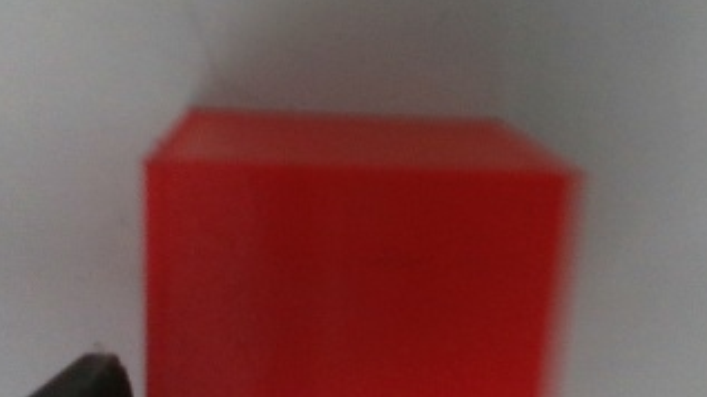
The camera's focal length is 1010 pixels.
Please report the distance between the lens and the red cube at (355,340). Report lengths in cm. Digits only. Answer: 13.0
Quick sanity check: the spot at (326,76) more than 8 centimetres out from the camera? (Y/N) Answer: Y
Tell me how far into the scene the spot at (574,123) sits, measured from the camera. Report lengths in cm. Digits only. Answer: 17.0
Can you tell how far the spot at (382,83) is from the camera? Report lengths in cm. Digits only. Answer: 16.8
What depth would a depth sensor at the camera report for the spot at (270,264)? Report lengths in cm. Digits only. Answer: 12.6
what's the real distance the spot at (456,43) to the red cube at (355,340)
Report lengths in cm. Digits only. Answer: 5.9
Estimate how far from the lens the spot at (335,357) is. Report lengths in cm. Digits only. Answer: 13.0
